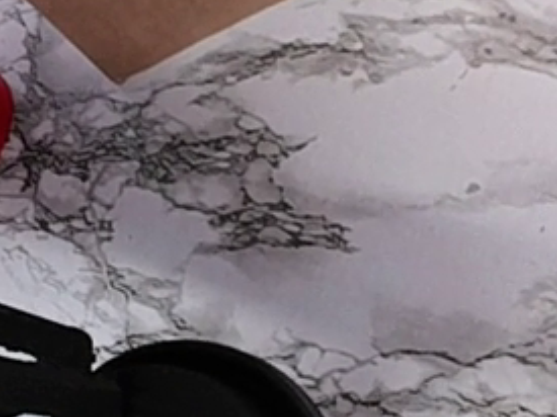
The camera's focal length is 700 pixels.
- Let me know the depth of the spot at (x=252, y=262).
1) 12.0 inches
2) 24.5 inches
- 1) 12.0 inches
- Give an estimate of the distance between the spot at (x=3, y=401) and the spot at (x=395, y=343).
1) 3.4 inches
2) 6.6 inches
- 2) 6.6 inches
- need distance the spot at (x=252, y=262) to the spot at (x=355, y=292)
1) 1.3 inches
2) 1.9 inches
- 2) 1.9 inches
